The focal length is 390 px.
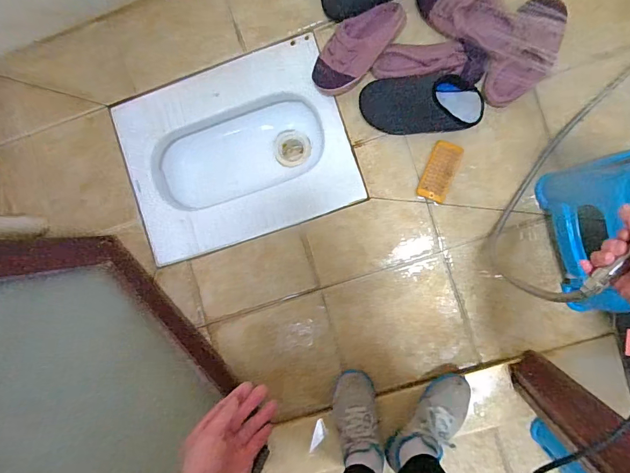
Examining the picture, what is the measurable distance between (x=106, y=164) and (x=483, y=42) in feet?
3.008

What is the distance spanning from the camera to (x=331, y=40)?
89.3cm

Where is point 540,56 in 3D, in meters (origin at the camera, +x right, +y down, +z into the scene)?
(0.484, -0.387, 0.820)

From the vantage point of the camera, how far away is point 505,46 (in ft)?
2.638

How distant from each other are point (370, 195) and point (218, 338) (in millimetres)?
498

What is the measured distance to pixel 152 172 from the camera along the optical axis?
993 mm

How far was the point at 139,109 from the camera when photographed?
972 mm

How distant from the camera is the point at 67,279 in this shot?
76.3cm

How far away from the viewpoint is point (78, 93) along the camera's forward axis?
3.076ft

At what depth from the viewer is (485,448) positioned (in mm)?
1028

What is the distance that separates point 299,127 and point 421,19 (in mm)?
389

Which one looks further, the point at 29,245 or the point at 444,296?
the point at 444,296

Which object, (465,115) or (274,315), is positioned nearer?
(465,115)

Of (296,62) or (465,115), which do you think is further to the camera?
(296,62)

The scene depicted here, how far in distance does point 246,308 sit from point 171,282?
0.629ft

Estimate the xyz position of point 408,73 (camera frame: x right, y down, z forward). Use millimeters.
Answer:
(205, -356, 848)

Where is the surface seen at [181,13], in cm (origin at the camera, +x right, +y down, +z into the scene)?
(-29.7, -49.6, 89.0)

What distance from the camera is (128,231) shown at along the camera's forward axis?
1.022 meters

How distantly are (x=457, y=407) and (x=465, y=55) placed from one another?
759 millimetres

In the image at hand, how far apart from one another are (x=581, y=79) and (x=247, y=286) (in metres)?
0.888

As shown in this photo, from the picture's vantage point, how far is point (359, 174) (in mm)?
917
